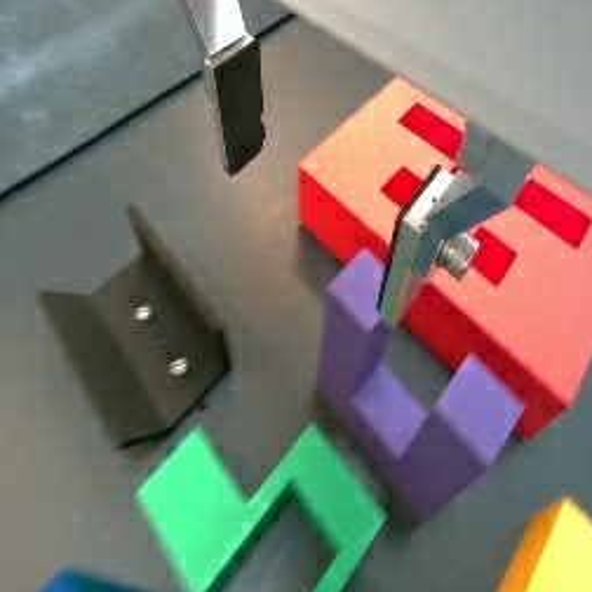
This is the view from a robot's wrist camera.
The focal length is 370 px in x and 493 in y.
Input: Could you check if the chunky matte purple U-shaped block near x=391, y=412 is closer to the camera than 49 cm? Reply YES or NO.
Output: YES
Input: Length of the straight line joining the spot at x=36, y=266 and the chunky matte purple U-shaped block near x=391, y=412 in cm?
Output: 31.9 cm
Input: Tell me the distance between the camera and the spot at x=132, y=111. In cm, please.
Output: 41.7 cm
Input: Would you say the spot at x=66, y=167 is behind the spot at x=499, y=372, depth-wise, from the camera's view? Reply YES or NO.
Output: YES
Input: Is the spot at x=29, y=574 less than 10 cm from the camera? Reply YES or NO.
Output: NO
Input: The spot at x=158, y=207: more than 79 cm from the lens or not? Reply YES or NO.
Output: NO
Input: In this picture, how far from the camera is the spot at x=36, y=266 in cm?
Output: 32.6 cm
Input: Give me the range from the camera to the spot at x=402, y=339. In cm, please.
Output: 30.1 cm
